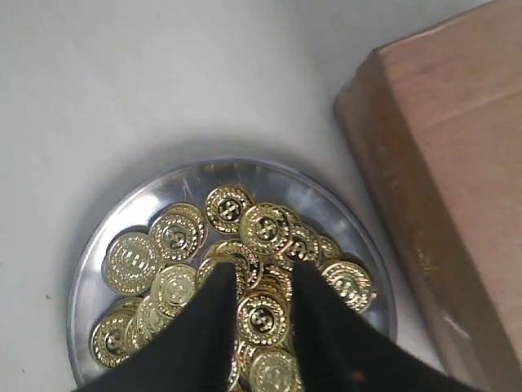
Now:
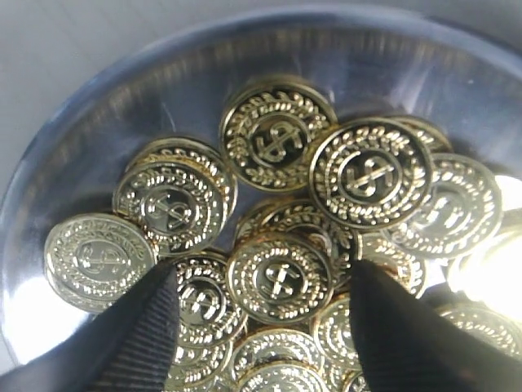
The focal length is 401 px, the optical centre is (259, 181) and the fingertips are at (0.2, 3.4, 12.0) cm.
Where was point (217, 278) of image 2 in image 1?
[190, 279]
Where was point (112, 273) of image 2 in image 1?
[138, 268]
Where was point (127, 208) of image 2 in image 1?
[155, 233]
